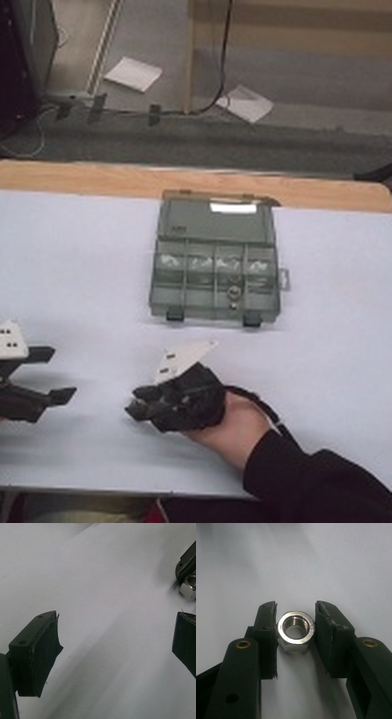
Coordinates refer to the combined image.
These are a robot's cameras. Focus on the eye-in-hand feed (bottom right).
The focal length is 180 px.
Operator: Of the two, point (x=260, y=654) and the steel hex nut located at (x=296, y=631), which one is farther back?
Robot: The steel hex nut located at (x=296, y=631).
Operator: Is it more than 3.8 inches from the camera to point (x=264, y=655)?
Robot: No.
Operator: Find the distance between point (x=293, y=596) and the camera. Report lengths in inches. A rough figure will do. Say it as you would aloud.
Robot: Five inches.
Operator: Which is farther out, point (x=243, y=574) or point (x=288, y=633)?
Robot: Point (x=243, y=574).
